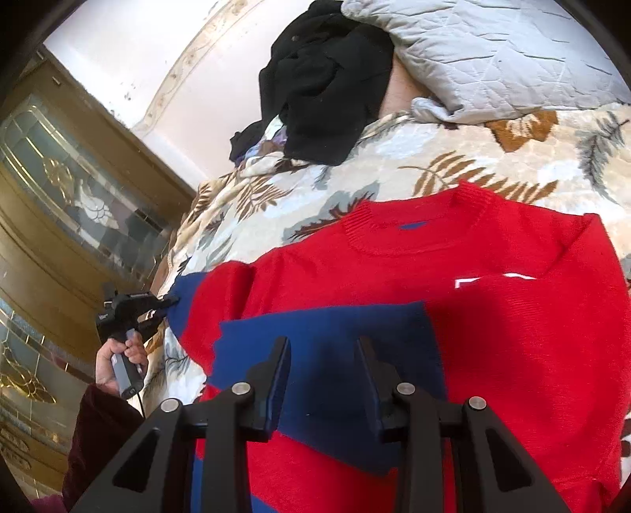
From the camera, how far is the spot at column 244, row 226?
41.6 centimeters
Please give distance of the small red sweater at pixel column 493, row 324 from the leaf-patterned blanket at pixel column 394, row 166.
24.5 centimeters
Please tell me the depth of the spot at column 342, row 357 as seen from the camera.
16.8 centimeters
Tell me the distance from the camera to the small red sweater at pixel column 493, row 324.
12.5 centimeters
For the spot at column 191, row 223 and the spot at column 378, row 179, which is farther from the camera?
the spot at column 191, row 223
